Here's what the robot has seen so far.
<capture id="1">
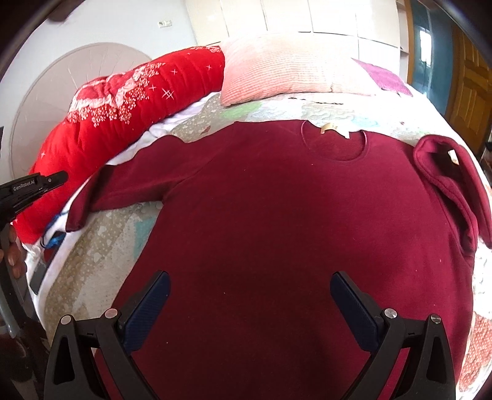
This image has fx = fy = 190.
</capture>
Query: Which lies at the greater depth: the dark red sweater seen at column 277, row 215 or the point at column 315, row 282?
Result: The dark red sweater seen at column 277, row 215.
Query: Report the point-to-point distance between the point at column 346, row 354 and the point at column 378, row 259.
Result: About 82 millimeters.
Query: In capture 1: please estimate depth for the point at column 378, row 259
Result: About 132 millimeters.
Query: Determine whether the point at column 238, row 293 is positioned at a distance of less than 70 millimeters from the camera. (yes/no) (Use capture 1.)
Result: No.
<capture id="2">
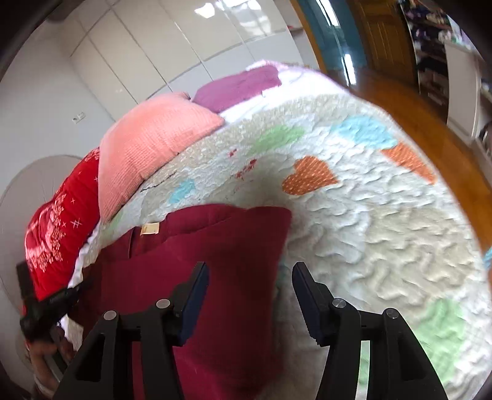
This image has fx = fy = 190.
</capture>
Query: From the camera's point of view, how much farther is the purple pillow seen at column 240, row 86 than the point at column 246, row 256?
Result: About 342 millimeters.
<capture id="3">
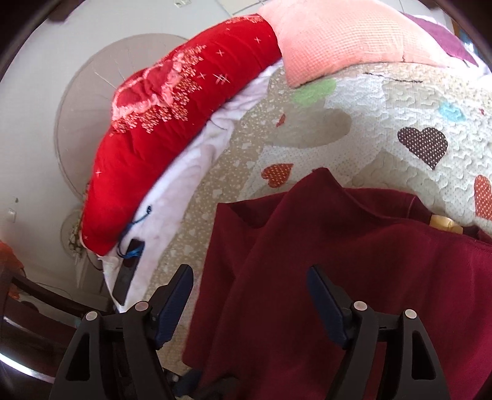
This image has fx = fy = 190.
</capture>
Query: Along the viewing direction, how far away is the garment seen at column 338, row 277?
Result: About 138 millimeters.
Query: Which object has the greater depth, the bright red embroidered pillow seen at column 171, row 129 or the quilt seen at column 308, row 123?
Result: The bright red embroidered pillow.
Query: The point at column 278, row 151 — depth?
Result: About 267 millimeters.
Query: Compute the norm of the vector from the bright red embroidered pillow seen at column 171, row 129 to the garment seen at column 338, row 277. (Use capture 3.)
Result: About 403 millimeters.
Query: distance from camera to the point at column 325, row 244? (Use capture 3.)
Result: About 153 millimeters.
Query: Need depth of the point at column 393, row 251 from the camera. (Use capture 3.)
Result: About 121 millimeters.
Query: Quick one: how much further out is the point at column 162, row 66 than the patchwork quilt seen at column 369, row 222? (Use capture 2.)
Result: About 1105 millimeters.
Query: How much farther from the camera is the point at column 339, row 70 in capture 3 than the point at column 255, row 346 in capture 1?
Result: 140 millimeters.
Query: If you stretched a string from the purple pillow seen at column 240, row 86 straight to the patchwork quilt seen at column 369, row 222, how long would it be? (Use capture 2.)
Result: About 570 millimeters.
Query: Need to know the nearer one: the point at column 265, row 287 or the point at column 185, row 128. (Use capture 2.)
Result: The point at column 265, row 287.
